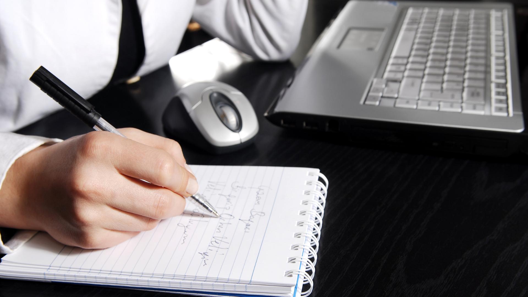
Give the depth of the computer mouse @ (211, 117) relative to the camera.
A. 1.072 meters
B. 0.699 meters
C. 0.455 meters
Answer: C
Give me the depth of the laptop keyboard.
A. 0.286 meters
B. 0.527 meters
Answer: B
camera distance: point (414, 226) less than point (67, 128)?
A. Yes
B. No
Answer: A
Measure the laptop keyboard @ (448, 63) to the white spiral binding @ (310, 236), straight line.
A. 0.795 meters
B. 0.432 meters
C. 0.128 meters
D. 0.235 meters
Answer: D
